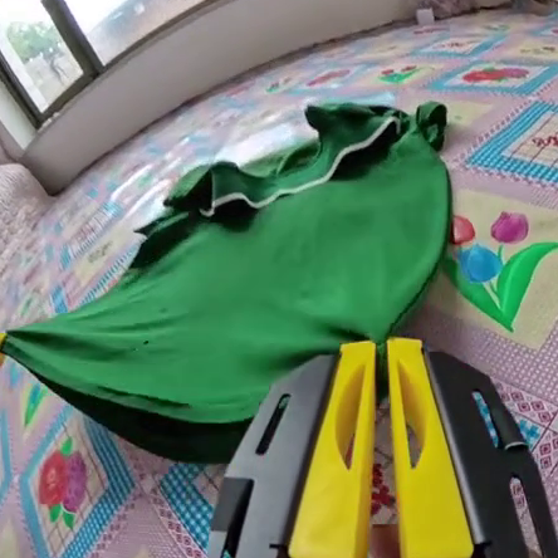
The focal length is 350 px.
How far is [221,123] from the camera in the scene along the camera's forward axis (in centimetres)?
132.3

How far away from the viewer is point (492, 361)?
0.912 feet

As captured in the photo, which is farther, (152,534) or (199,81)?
(199,81)

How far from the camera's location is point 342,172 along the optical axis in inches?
23.15

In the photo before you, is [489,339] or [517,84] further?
[517,84]

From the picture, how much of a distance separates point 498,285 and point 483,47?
3.503 ft

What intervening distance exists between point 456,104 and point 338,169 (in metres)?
0.330

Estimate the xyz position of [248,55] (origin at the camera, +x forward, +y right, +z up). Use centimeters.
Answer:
(192.4, -25.4, 128.5)

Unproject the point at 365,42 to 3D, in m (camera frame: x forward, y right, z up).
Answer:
(1.499, 0.319, 1.145)

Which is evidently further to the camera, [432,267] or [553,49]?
[553,49]

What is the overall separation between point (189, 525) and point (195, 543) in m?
0.022

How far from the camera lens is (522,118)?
1.731 ft

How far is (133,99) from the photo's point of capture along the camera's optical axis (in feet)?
6.967

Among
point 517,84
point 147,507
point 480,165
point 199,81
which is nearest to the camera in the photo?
point 147,507

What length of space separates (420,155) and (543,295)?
1.071ft

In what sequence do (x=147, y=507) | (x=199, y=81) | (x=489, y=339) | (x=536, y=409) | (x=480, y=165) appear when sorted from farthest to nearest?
(x=199, y=81), (x=480, y=165), (x=147, y=507), (x=489, y=339), (x=536, y=409)

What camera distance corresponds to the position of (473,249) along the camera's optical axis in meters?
0.375

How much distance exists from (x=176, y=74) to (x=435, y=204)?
2.121m

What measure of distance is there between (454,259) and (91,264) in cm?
98.7

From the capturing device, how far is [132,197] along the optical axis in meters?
1.227

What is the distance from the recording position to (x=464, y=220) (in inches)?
16.22

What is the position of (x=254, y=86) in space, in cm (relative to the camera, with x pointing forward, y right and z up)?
(160.0, -16.1, 89.9)

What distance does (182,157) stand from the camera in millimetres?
1237
